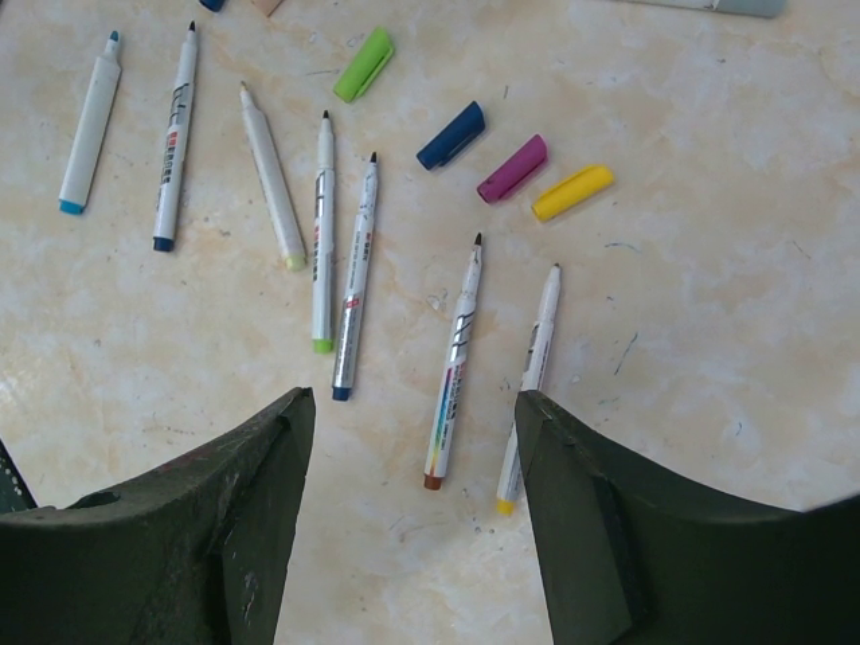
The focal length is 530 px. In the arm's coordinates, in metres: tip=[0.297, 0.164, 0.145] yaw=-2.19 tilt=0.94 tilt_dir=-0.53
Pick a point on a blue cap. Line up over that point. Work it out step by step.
Blue cap: at (466, 126)
Where the gripper would land: (446, 382)
Gap right in the image ≈ 0.011 m
Gap up in the image ≈ 0.133 m
Image right, in the arm's axes = (cos(yaw), sin(yaw)) = (cos(-2.19), sin(-2.19)) = (-0.580, -0.814)
Image up, in the arm's axes = (-sin(yaw), cos(yaw)) = (0.814, -0.580)
Move = gap right * image right + gap up * image up = 0.011 * (-0.580, -0.814) + 0.133 * (0.814, -0.580) = (0.102, -0.086) m
Goal = tip + move = (0.297, 0.164) + (0.102, -0.086) = (0.399, 0.078) m
Distance to move = sqrt(0.102^2 + (-0.086)^2) = 0.133 m
Lined up before moving (within 0.02 m)? 0.133 >= 0.02, so no
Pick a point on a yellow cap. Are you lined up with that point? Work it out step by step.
Yellow cap: at (583, 184)
Where the gripper would land: (446, 382)
Gap right in the image ≈ 0.070 m
Gap up in the image ≈ 0.100 m
Image right, in the arm's axes = (cos(yaw), sin(yaw)) = (cos(-2.19), sin(-2.19)) = (-0.580, -0.814)
Image up, in the arm's axes = (-sin(yaw), cos(yaw)) = (0.814, -0.580)
Move = gap right * image right + gap up * image up = 0.070 * (-0.580, -0.814) + 0.100 * (0.814, -0.580) = (0.041, -0.115) m
Goal = tip + move = (0.297, 0.164) + (0.041, -0.115) = (0.338, 0.049) m
Distance to move = sqrt(0.041^2 + (-0.115)^2) = 0.122 m
Lined up (within 0.02 m)? 0.122 >= 0.02, so no
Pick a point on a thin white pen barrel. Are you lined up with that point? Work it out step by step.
Thin white pen barrel: at (105, 73)
Where the gripper would land: (446, 382)
Gap right in the image ≈ -0.202 m
Gap up in the image ≈ 0.178 m
Image right, in the arm's axes = (cos(yaw), sin(yaw)) = (cos(-2.19), sin(-2.19)) = (-0.580, -0.814)
Image up, in the arm's axes = (-sin(yaw), cos(yaw)) = (0.814, -0.580)
Move = gap right * image right + gap up * image up = -0.202 * (-0.580, -0.814) + 0.178 * (0.814, -0.580) = (0.262, 0.061) m
Goal = tip + move = (0.297, 0.164) + (0.262, 0.061) = (0.559, 0.225) m
Distance to move = sqrt(0.262^2 + 0.061^2) = 0.269 m
Lined up (within 0.02 m)? 0.269 >= 0.02, so no
